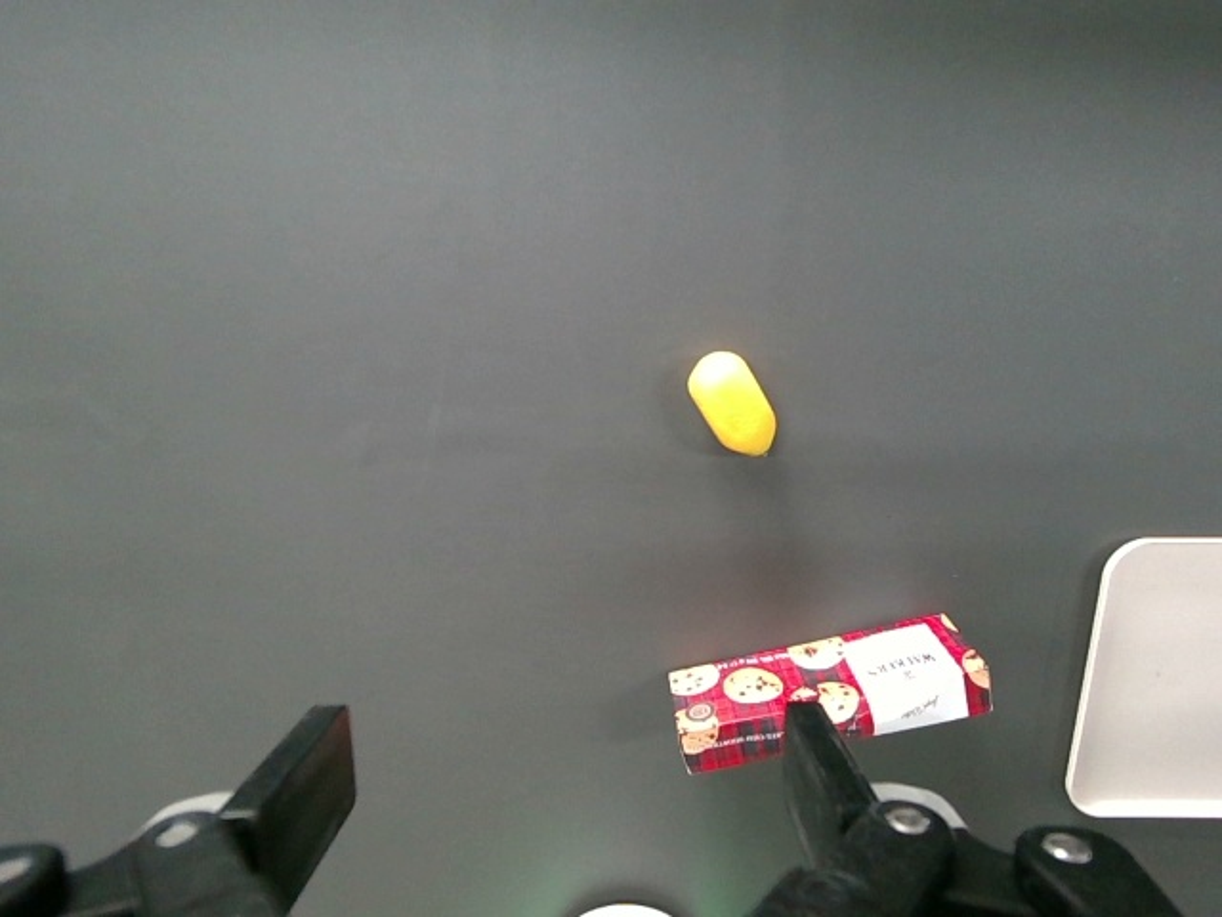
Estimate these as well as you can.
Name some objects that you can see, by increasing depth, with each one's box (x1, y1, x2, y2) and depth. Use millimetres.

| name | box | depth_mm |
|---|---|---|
| yellow plastic lemon | [687, 352, 777, 457] | 525 |
| red plaid box | [670, 615, 991, 774] | 547 |
| white tray | [1065, 539, 1222, 818] | 633 |
| white round object | [141, 791, 233, 833] | 662 |

